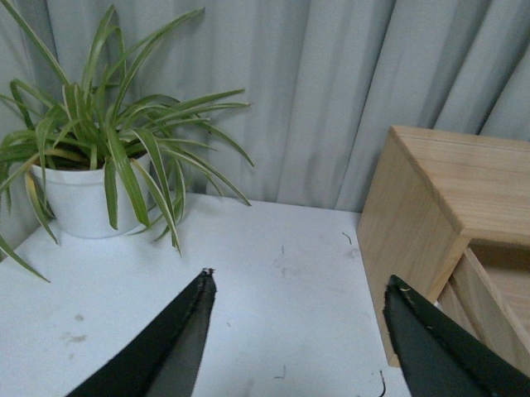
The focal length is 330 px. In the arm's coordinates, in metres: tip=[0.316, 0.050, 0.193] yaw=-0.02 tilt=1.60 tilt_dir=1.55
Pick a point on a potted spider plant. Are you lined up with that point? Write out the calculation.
Potted spider plant: at (90, 165)
Spot straight below the gripper: below the picture
Error right in the picture ~ -0.226 m
Error up in the picture ~ 0.326 m
Picture right, in the arm's axes = (cos(yaw), sin(yaw)) = (cos(-0.02), sin(-0.02)) = (1.000, -0.020)
Picture up, in the arm's axes = (-sin(yaw), cos(yaw)) = (0.020, 1.000)
Move = error right * picture right + error up * picture up = -0.226 * (1.000, -0.020) + 0.326 * (0.020, 1.000) = (-0.219, 0.331) m
Target = tip + move = (0.316, 0.050) + (-0.219, 0.331) = (0.097, 0.381) m
Length of the move = sqrt((-0.219)**2 + 0.331**2) = 0.397 m
Lined up (within 0.02 m)? 0.397 >= 0.02, so no
